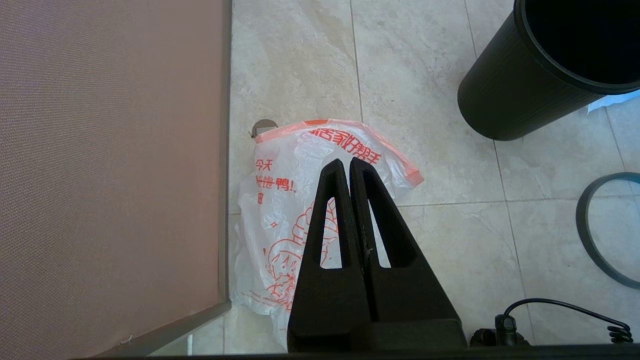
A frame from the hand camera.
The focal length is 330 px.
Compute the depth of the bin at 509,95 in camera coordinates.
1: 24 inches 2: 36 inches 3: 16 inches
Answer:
1
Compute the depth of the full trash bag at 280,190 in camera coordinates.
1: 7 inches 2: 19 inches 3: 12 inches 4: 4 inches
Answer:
2
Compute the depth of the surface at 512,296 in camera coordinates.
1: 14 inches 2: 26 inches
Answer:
2
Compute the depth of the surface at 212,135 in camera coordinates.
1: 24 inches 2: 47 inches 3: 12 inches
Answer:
1
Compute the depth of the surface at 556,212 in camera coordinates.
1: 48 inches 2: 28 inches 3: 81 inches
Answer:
2
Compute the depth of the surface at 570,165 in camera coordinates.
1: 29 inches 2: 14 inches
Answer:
1
